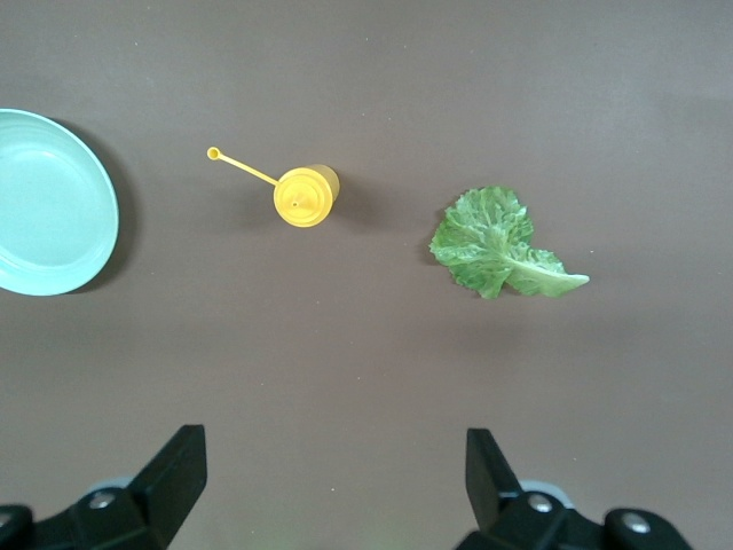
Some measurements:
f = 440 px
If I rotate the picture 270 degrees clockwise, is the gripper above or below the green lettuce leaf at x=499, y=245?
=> Below.
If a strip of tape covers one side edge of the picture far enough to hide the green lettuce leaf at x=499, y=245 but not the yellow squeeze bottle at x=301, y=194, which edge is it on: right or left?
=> Right.
